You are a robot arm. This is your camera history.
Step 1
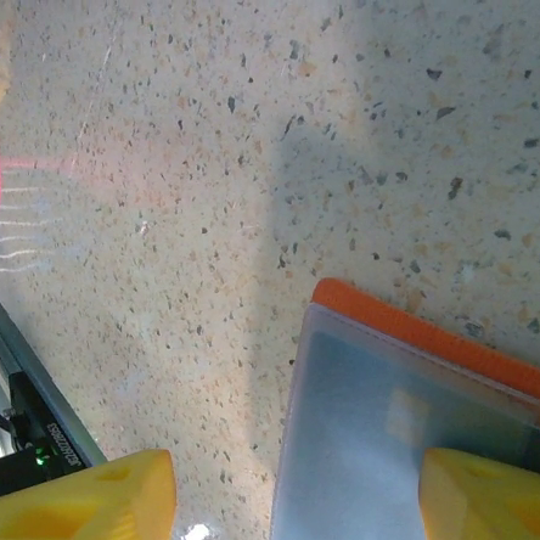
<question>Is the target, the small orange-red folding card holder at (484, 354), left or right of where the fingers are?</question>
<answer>Right</answer>
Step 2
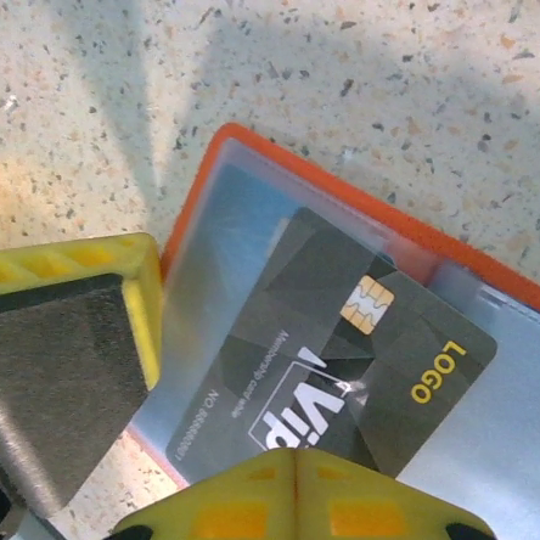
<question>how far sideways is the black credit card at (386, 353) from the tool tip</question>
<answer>2.0 cm to the right</answer>
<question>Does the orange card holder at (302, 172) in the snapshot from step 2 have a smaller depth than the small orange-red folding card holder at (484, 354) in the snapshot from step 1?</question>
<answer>No</answer>
